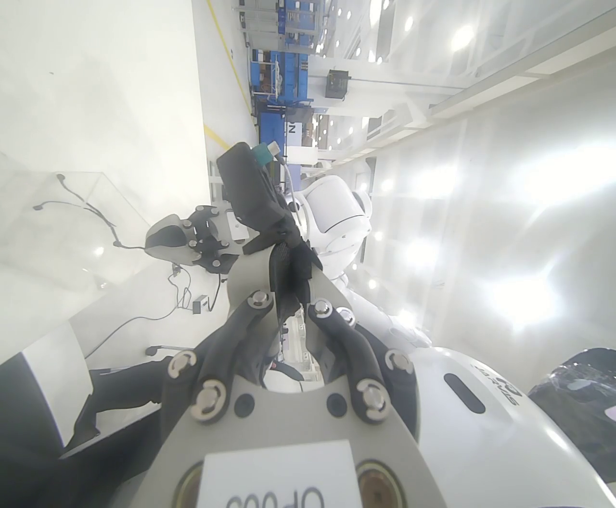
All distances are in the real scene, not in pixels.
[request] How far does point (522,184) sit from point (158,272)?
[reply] 512 cm
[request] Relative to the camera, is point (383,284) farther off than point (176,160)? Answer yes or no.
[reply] yes
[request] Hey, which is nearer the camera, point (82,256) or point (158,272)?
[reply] point (82,256)
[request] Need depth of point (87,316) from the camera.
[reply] 99 cm
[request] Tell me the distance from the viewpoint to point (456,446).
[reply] 29 cm
